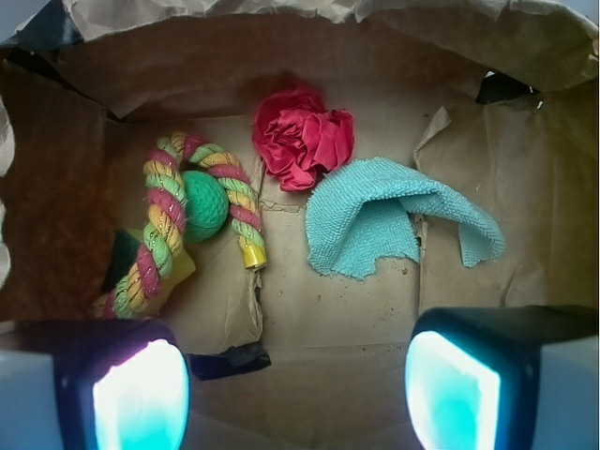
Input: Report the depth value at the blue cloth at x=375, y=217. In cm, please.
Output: 20 centimeters
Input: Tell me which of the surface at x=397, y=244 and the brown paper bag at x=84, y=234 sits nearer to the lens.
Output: The brown paper bag at x=84, y=234
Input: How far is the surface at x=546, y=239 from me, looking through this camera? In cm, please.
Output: 17 centimeters
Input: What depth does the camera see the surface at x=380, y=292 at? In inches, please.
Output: 8 inches
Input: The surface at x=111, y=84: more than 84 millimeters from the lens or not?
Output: Yes
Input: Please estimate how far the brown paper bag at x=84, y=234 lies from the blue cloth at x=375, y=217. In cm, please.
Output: 17 centimeters
